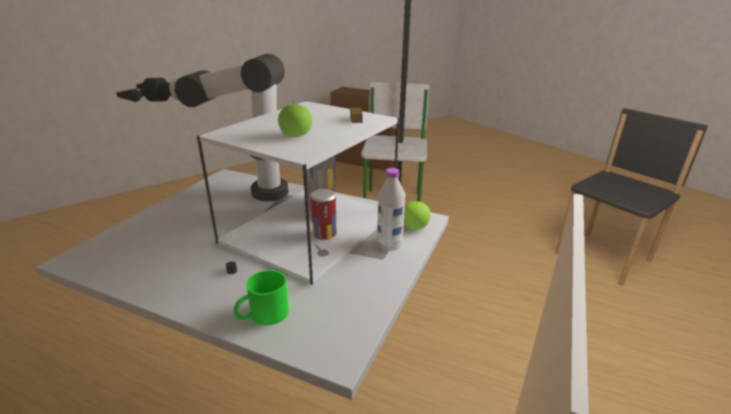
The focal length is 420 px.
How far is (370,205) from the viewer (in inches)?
50.95

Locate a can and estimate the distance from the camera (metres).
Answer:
(323, 214), 1.078 metres

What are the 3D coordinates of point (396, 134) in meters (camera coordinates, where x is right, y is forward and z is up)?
(0.085, 1.148, 0.195)

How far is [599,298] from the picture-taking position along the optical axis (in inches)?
89.29

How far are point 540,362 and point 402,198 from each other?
51.8 centimetres

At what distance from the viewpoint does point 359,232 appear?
45.50 inches

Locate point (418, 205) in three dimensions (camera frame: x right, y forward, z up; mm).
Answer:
(146, 1166, 4)

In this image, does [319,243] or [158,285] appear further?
[319,243]

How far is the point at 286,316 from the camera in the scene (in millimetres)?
880

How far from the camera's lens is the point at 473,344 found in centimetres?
197.1

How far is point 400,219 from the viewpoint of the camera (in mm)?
1066

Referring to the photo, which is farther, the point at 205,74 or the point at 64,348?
the point at 64,348

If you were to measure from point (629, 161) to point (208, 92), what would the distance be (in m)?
2.396

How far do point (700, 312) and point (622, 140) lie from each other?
1.014 metres

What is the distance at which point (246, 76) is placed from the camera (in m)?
1.166

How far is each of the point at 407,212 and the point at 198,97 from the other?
0.688 meters

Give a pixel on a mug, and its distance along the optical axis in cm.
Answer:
(265, 304), 83.2 cm

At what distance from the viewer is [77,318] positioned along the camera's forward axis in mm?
2090

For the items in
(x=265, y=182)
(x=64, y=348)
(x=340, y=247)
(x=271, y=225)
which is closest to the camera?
(x=340, y=247)

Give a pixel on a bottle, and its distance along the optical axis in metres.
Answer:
(390, 212), 1.047 metres
